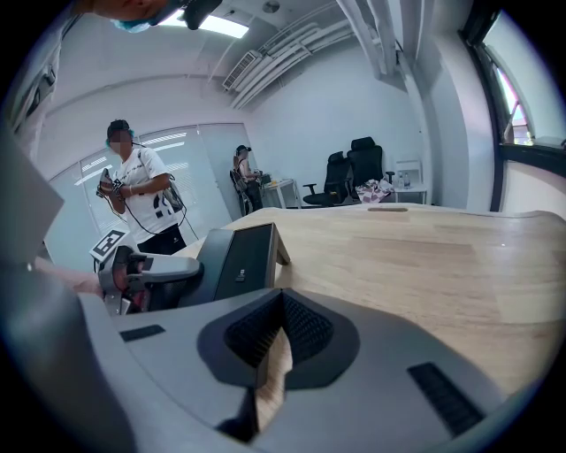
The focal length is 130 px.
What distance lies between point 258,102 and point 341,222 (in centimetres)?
341.0

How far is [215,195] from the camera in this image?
2.384 metres

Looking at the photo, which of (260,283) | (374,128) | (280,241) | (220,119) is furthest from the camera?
(220,119)

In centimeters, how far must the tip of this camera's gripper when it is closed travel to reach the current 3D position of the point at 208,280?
10.3

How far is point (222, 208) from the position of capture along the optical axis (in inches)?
98.18

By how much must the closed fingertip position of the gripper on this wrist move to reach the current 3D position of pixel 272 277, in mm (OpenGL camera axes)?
(-4, -10, -44)

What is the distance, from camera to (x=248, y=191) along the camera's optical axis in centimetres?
226.9

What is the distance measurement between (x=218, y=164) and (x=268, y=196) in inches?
51.45

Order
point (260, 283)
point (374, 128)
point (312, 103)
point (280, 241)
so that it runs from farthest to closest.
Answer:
point (312, 103) → point (374, 128) → point (280, 241) → point (260, 283)

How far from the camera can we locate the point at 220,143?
2334 mm

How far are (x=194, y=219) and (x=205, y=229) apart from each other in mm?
276

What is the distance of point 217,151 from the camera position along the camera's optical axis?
2.320 meters

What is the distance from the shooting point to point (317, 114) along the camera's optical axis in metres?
1.828

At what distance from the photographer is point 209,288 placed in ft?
0.480

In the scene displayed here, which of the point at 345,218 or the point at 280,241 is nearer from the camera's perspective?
the point at 280,241

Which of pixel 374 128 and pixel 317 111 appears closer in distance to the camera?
pixel 374 128

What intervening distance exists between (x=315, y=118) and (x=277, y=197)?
1814 millimetres

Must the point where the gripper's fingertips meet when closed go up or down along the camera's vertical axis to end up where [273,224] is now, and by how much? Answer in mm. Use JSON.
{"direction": "up", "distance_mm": 53}

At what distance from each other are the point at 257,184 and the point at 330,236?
224.8 cm

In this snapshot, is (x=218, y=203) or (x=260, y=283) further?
(x=218, y=203)

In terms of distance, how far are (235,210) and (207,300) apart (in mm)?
2716

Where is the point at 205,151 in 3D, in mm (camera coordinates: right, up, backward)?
(-1443, 1366, -2157)

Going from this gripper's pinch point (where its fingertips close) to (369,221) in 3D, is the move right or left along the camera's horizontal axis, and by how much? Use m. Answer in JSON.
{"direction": "right", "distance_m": 0.230}

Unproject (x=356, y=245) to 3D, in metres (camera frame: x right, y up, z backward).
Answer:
(0.147, -0.042, -0.243)

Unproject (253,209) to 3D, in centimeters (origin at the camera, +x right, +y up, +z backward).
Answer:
(-53.6, 27.5, -245.9)

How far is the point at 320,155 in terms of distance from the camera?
2.131 metres

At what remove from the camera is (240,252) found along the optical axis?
0.174 metres
